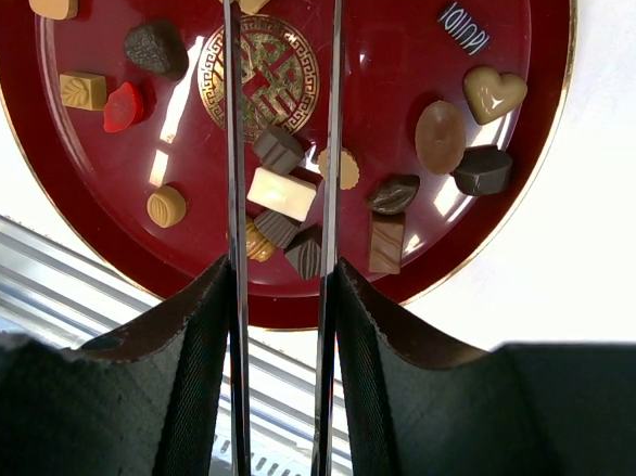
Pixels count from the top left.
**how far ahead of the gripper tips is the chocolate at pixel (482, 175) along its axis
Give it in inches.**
2.6

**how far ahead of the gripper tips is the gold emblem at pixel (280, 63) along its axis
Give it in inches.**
5.1

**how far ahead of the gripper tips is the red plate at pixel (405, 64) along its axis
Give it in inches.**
4.7

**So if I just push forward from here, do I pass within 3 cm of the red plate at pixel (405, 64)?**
no

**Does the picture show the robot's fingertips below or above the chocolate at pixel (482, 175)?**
below

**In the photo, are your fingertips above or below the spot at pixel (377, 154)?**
below

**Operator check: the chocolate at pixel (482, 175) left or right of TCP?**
right

